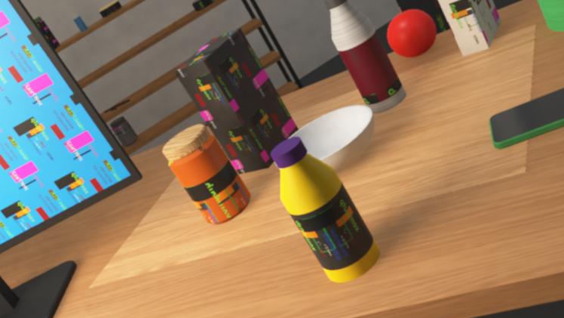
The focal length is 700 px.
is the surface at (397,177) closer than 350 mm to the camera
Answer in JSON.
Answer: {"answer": false}
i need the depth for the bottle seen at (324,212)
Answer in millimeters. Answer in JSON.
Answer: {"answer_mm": 611}
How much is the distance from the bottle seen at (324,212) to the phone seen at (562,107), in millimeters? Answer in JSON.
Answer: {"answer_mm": 273}
